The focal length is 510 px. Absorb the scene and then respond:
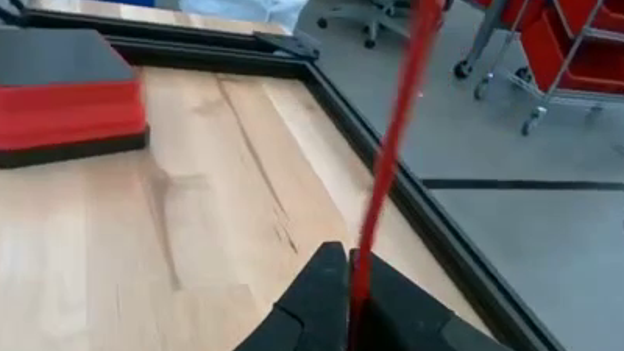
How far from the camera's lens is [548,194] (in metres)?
2.214

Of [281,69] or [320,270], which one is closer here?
[320,270]

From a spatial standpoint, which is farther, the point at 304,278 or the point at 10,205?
the point at 10,205

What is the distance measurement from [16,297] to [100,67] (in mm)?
174

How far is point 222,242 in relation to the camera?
31.5 centimetres

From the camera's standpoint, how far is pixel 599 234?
2.024m

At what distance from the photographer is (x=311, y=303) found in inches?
3.00

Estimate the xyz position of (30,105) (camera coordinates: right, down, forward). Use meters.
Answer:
(-0.178, -0.044, 0.314)

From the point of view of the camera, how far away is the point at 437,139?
7.856ft

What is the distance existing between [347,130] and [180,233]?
21.9 centimetres

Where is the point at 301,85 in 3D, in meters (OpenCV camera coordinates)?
(-0.012, -0.100, 0.561)

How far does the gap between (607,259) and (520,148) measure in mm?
809

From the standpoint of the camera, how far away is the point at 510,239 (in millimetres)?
1833

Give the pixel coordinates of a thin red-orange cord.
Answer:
[400,100]

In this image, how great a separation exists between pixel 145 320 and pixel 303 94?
33.7 centimetres

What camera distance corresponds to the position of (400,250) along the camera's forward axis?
356mm

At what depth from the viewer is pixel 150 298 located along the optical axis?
0.867 ft

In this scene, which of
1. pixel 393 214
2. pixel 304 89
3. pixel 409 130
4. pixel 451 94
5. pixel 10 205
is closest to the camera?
pixel 10 205
